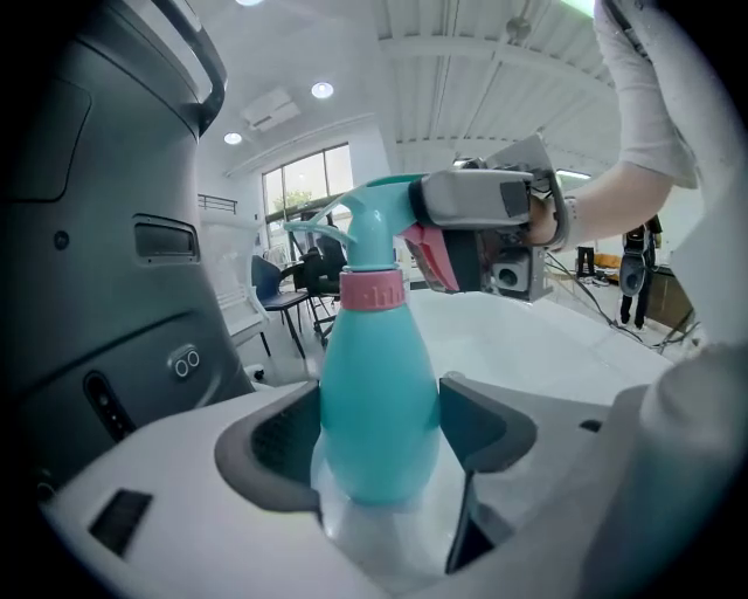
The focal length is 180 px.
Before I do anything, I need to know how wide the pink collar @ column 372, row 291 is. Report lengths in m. roughly 0.020m
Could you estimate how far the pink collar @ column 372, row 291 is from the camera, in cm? The depth is 9.1cm.
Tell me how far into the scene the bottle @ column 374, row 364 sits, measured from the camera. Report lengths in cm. It's about 8.6cm away.
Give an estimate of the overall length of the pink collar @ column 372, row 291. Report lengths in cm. I make the pink collar @ column 372, row 291 about 3.5cm.
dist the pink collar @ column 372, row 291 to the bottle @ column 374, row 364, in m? Close to 0.037m.
